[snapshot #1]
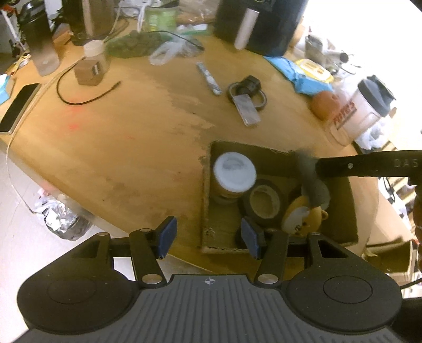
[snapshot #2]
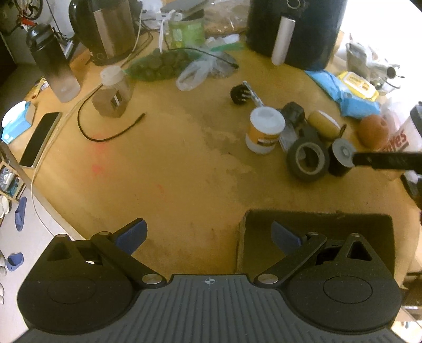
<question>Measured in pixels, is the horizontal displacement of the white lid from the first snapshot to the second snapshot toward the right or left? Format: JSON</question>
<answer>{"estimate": "left"}</answer>
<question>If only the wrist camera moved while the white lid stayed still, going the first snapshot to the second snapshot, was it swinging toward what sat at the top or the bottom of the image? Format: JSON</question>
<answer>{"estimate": "the bottom"}</answer>
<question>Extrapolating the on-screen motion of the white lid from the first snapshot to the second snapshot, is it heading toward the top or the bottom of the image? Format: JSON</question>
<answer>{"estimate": "the top"}</answer>
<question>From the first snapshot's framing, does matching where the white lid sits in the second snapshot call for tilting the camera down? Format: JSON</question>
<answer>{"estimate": "yes"}</answer>
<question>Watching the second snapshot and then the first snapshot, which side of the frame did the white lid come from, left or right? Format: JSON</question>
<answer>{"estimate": "left"}</answer>
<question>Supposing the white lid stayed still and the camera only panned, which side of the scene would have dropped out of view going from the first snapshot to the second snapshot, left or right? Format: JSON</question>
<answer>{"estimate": "left"}</answer>
